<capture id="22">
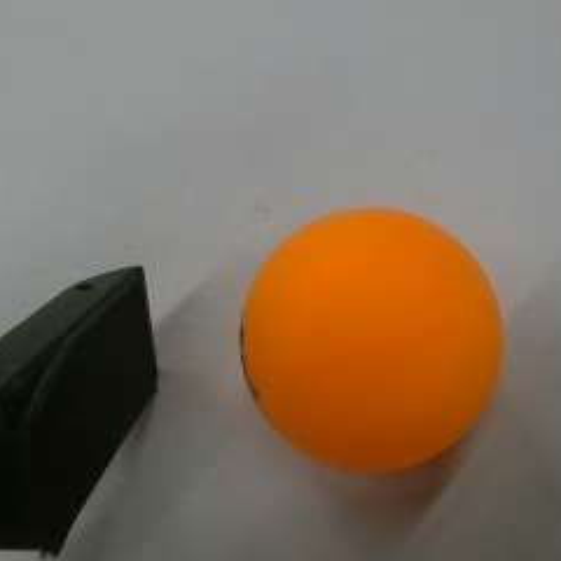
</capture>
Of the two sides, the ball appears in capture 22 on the right.
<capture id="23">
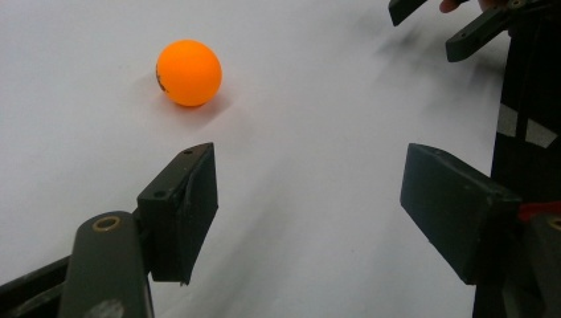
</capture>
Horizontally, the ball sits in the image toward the left.
